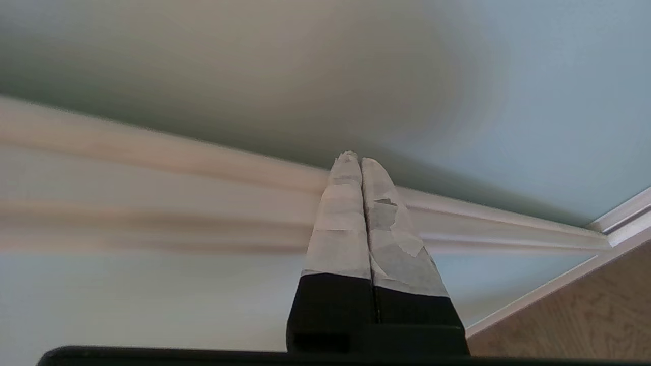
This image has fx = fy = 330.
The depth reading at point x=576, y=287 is 0.60 m.
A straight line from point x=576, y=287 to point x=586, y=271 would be 0.04 m long.
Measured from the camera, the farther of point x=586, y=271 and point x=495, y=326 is point x=495, y=326.
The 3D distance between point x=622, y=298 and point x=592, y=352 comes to 0.11 m.
